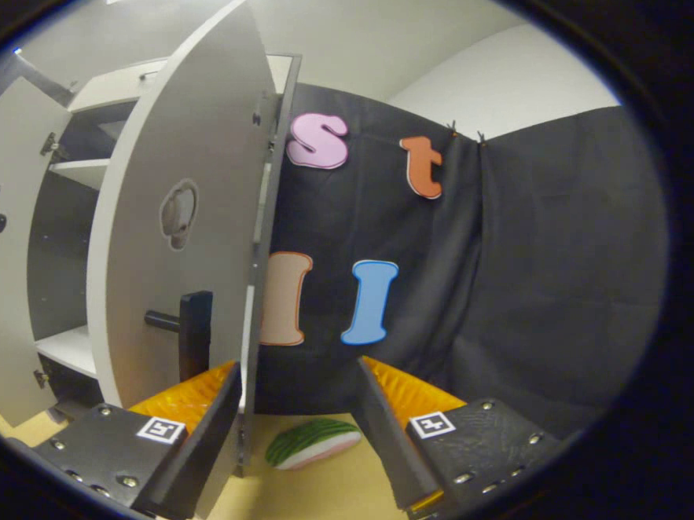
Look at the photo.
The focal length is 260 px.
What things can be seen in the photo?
Cabinet with open doors, colorful letters, gripper fingers, green and pink object
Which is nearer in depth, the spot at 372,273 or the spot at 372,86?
The spot at 372,273.
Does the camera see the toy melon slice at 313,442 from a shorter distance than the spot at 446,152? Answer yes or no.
Yes.
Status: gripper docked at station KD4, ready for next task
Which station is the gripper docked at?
KD4
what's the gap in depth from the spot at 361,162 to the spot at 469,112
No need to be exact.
309 millimetres.
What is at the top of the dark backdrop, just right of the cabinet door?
A pink letter S
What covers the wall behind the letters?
Black cloth
